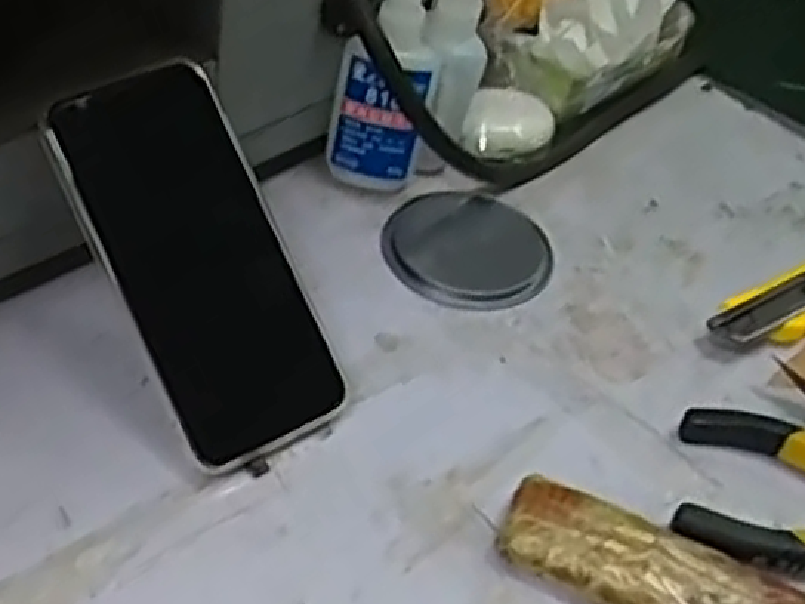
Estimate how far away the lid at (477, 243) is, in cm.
52.9
